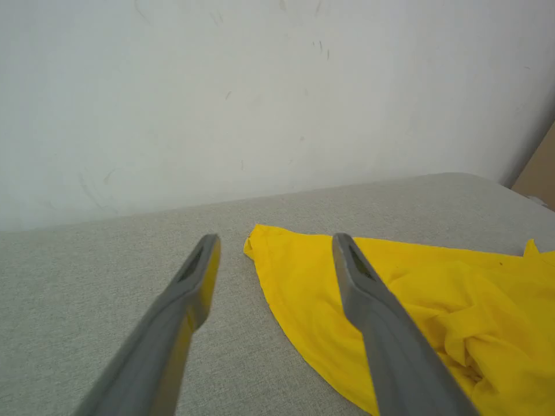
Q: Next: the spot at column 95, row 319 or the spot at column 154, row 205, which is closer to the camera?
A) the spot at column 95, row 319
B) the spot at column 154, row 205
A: A) the spot at column 95, row 319
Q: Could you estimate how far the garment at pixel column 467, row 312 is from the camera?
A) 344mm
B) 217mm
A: B) 217mm
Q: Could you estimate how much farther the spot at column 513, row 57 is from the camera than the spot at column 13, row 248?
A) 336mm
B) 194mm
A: A) 336mm
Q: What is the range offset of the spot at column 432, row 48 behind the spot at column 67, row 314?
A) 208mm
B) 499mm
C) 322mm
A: C) 322mm
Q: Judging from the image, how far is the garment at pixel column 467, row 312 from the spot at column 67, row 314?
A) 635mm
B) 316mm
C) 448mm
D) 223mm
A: B) 316mm
